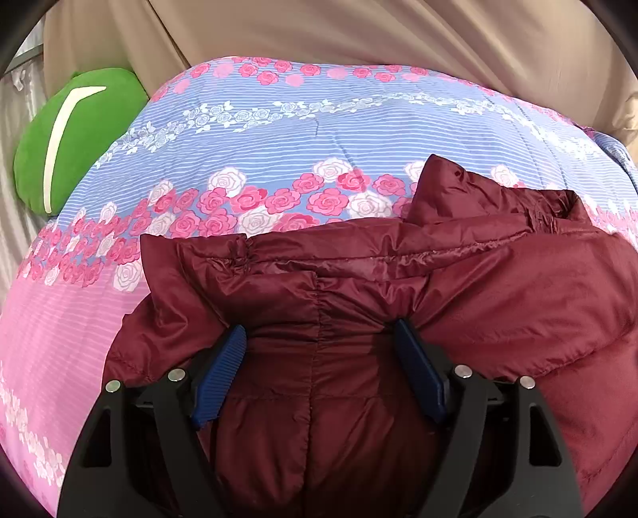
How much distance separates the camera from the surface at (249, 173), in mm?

226 mm.

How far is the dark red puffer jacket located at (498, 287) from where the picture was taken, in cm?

9.9 cm.

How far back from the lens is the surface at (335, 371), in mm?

101 mm.

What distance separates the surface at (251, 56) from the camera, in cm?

31.5 cm.

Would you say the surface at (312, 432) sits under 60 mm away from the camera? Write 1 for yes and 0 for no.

0

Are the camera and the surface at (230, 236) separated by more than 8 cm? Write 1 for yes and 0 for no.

1

